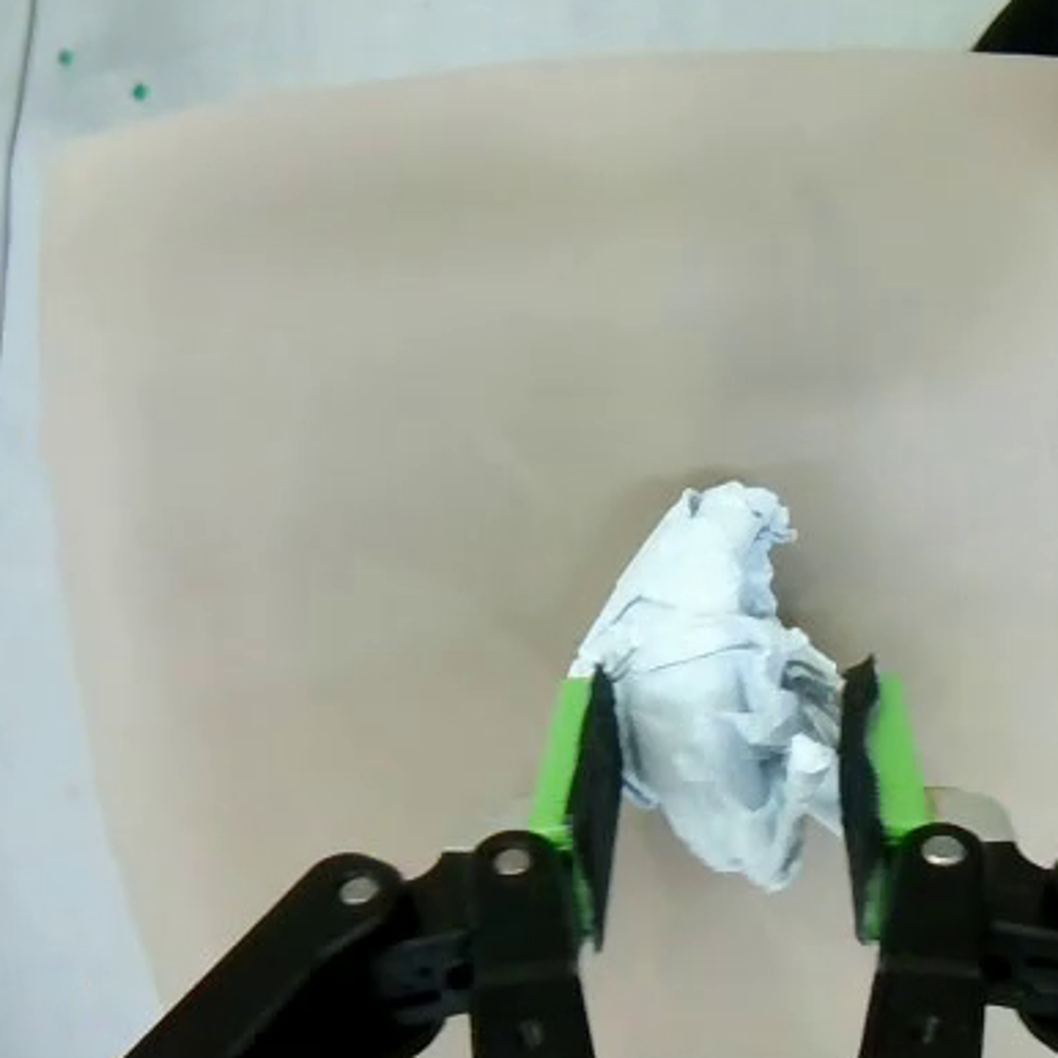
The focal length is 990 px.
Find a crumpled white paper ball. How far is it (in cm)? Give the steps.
Pixel: (714, 678)
Endpoints: (657, 528), (772, 889)
Apparent size = sqrt((772 - 657)^2 + (889 - 528)^2) = 379 px
Physical size: about 6.1 cm
Depth = focal length * physical size / apparent size = 990 * 6.1 / 379 = 15.9 cm
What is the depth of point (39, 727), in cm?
111.2
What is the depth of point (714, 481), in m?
0.171
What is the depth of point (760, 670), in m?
0.146
